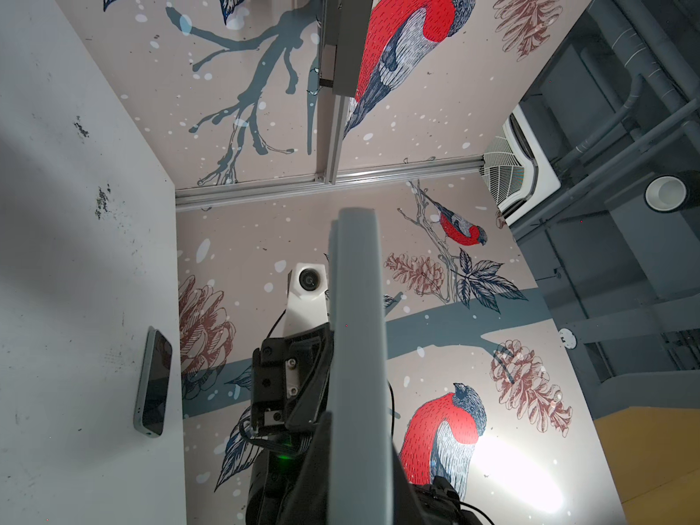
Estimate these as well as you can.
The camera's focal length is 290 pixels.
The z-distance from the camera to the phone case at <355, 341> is 0.07 m.
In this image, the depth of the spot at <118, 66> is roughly 0.49 m.
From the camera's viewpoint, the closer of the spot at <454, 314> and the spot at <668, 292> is the spot at <454, 314>.
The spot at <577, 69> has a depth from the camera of 1.95 m.
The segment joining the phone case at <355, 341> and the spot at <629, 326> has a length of 2.49 m.
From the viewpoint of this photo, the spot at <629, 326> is 1.83 m away.
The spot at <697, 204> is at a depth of 1.34 m.
